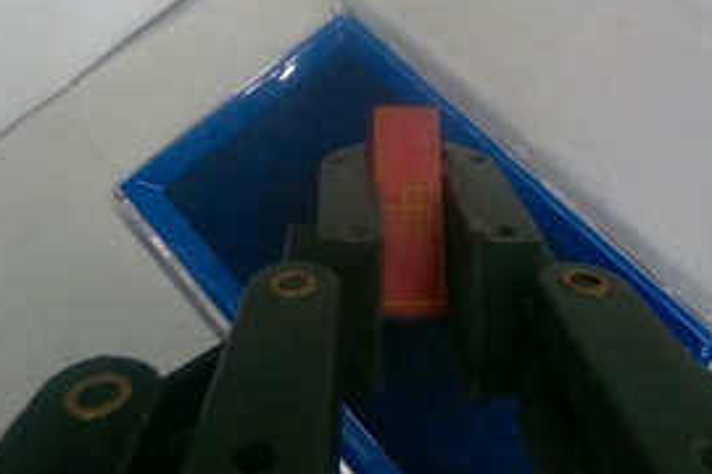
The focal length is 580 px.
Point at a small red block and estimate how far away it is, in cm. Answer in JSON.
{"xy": [410, 227], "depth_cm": 9.0}
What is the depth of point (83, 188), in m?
0.169
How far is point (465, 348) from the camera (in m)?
0.079
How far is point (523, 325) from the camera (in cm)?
7.6
